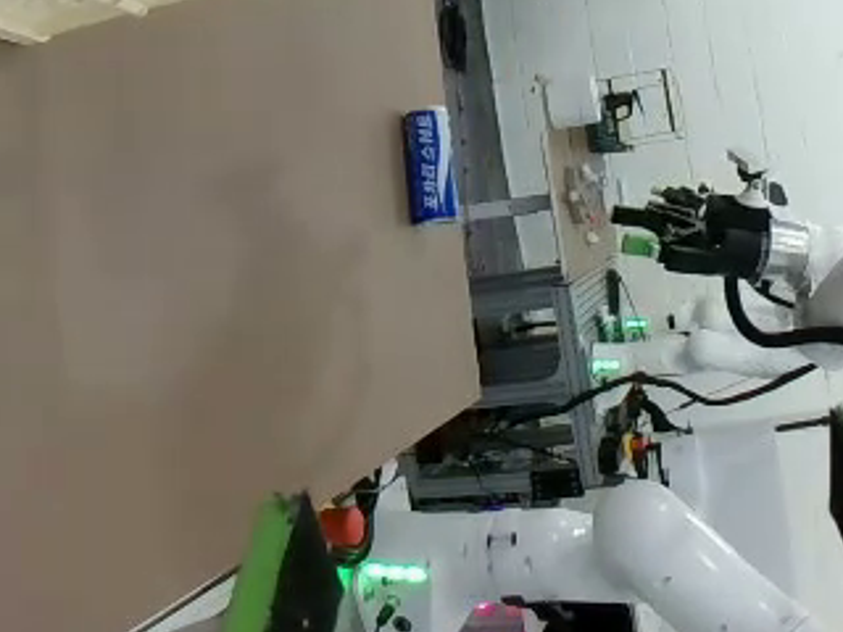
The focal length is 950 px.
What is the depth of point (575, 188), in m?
3.286
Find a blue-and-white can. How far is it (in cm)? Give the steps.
Location: (430, 159)
Edge pixels: (423, 108), (436, 223)
Apparent size = √((436 − 423)² + (223 − 108)²) = 116 px
Real size ≈ 13.5 cm
Depth = focal length × real size ÷ apparent size = 950 × 13.5 ÷ 116 = 110.6 cm
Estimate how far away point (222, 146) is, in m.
0.675
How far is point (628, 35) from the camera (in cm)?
485.3
